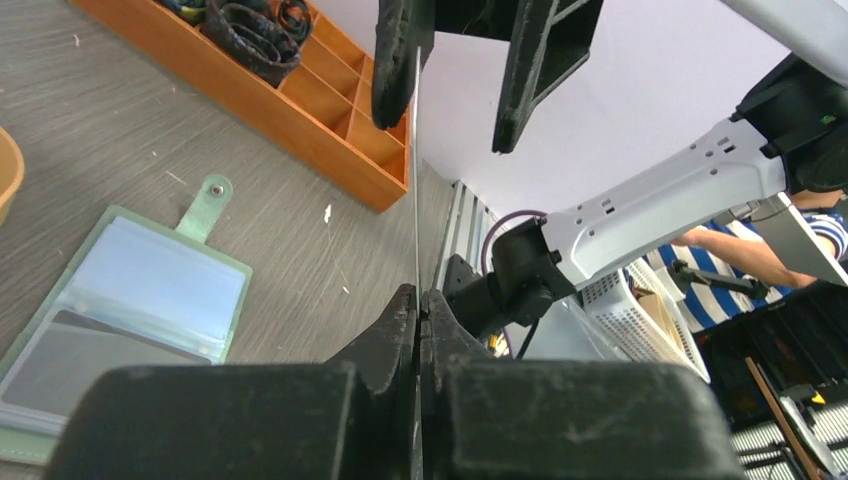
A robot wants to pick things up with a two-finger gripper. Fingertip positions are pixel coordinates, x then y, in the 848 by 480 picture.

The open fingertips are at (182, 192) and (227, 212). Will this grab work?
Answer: Yes

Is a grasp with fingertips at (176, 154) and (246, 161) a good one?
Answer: No

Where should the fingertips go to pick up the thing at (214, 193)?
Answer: [[175, 197], [229, 225]]

